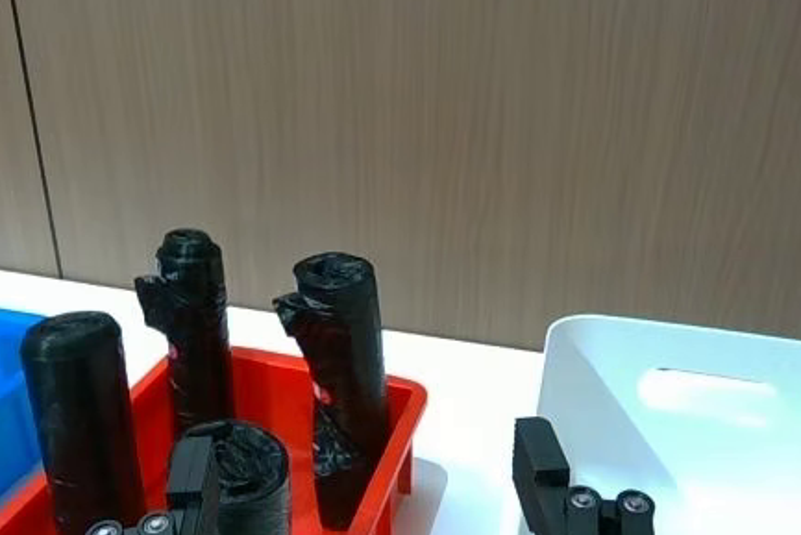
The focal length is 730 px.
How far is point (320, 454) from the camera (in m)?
0.423
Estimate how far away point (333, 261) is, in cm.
40.6
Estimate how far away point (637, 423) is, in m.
0.453
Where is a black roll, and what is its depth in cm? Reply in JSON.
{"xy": [74, 358], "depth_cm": 32.6}
